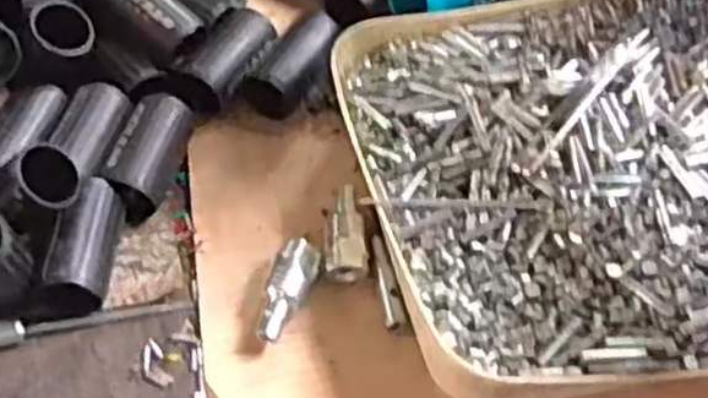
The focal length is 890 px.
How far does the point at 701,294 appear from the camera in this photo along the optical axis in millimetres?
394

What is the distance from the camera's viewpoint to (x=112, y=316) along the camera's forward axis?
44.5 cm

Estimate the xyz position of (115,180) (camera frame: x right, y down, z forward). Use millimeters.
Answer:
(-123, -9, 456)

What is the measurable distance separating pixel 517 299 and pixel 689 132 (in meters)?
0.129

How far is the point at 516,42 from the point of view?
1.586 ft

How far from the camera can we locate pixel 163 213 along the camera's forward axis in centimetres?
48.0

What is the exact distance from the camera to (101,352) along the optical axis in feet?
1.425

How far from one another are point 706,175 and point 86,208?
303mm

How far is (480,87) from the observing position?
0.458 meters

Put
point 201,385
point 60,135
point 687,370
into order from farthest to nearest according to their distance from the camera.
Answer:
point 60,135, point 201,385, point 687,370

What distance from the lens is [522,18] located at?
488 mm

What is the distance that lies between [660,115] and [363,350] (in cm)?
18.9

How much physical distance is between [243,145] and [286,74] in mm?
50

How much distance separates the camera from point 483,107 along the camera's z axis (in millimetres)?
444

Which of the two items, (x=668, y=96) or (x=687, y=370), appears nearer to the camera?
(x=687, y=370)

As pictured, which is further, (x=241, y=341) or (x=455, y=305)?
(x=241, y=341)

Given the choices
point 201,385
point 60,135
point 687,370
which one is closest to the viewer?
point 687,370

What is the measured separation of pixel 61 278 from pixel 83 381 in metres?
0.051

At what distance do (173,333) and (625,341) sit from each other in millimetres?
213

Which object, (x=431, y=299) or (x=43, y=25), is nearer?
(x=431, y=299)

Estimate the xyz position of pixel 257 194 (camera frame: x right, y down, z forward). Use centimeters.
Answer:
(-5.3, -0.3, 48.9)

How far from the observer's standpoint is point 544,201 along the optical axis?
409mm

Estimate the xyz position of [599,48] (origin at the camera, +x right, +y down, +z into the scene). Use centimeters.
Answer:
(13.2, -8.1, 48.0)
